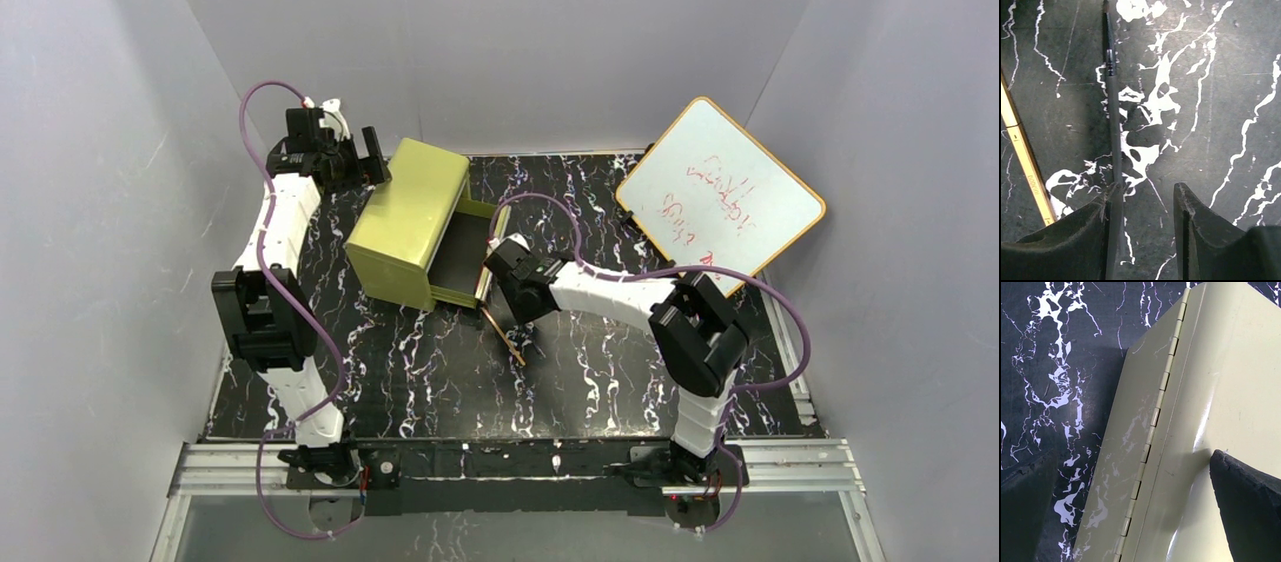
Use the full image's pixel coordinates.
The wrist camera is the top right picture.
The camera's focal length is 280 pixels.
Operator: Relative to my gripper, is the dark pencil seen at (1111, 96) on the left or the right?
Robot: The dark pencil seen at (1111, 96)? left.
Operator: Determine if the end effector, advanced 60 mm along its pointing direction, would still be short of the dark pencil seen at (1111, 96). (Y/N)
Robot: N
